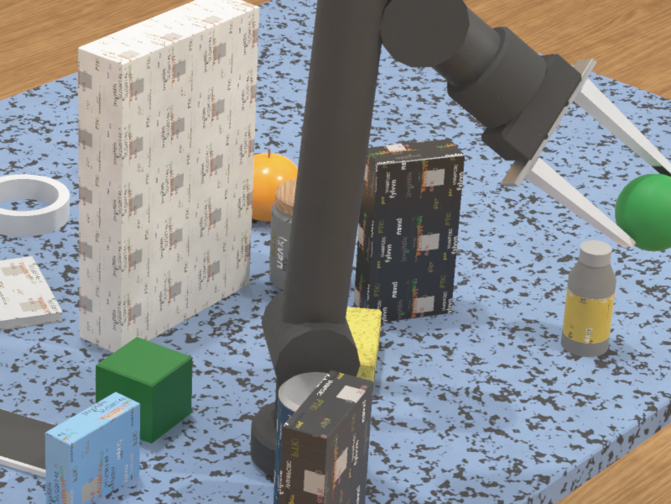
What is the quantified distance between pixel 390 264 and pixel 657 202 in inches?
14.01

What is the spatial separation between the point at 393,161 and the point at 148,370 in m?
0.321

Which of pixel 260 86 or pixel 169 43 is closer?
pixel 169 43

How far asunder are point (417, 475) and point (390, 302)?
0.881ft

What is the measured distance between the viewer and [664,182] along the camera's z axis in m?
1.845

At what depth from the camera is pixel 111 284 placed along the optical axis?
6.659 ft

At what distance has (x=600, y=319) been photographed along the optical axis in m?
2.084

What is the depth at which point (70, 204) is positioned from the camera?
7.648 ft

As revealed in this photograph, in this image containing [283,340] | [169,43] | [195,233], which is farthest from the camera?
[195,233]

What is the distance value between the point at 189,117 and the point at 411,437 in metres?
0.361

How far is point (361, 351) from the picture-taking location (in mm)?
2020

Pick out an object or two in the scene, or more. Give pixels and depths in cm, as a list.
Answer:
- bottle (590,301): 207.3 cm
- block (148,384): 190.1 cm

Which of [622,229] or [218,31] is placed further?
[218,31]

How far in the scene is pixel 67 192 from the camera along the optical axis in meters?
2.302

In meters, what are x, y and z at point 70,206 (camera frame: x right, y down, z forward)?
(-0.282, -0.049, 2.328)

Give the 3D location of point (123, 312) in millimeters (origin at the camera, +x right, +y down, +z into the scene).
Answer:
(-198, 57, 2039)

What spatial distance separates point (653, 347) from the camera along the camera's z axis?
2124 mm

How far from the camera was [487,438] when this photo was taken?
1964mm
